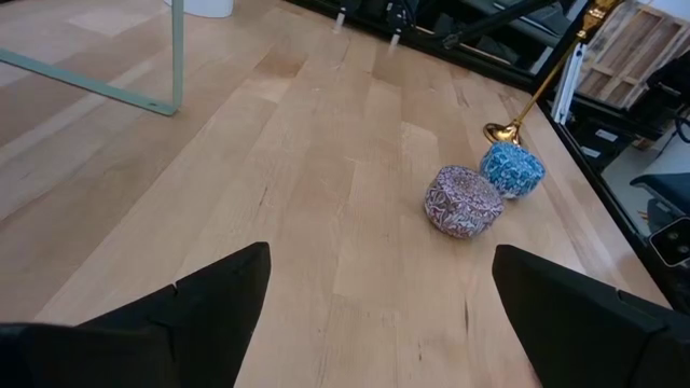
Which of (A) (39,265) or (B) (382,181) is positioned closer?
(A) (39,265)

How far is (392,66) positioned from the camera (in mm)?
578

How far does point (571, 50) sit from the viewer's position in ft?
1.873

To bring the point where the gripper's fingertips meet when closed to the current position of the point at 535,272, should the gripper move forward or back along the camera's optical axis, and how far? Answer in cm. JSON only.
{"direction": "back", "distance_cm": 2.4}

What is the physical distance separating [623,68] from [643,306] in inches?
34.23

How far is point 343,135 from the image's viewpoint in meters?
0.375

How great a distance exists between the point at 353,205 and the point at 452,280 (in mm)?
101

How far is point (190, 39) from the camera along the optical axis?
424 millimetres

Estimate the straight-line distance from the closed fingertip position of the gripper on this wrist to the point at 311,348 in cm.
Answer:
11.7

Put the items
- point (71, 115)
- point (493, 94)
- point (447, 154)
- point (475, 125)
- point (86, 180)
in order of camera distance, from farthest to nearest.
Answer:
1. point (493, 94)
2. point (475, 125)
3. point (447, 154)
4. point (71, 115)
5. point (86, 180)

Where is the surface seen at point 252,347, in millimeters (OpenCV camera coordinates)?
(-52, 82, 190)

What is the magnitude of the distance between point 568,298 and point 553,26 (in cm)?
111.2

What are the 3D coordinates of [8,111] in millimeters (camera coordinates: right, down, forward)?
(-251, -63, 255)

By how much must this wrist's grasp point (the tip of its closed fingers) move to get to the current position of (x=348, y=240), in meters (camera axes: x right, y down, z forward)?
(-0.010, 0.014, 0.159)

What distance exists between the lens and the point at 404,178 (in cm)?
35.4

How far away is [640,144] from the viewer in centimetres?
77.2

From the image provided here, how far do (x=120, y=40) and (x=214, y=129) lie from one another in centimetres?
17.5

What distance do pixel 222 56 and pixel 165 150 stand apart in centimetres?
19.5

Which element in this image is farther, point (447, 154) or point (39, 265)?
point (447, 154)

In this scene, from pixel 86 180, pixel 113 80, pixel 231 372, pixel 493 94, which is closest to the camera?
pixel 231 372

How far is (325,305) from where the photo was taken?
0.730 feet

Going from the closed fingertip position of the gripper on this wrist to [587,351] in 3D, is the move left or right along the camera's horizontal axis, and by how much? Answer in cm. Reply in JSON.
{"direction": "right", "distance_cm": 3.8}

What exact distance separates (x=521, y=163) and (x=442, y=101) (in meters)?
0.201

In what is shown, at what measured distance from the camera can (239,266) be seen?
8.6 centimetres

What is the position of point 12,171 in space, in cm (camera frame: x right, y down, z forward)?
(-21.4, -1.6, 22.0)

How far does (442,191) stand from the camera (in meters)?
0.301

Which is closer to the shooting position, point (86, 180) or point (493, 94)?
point (86, 180)
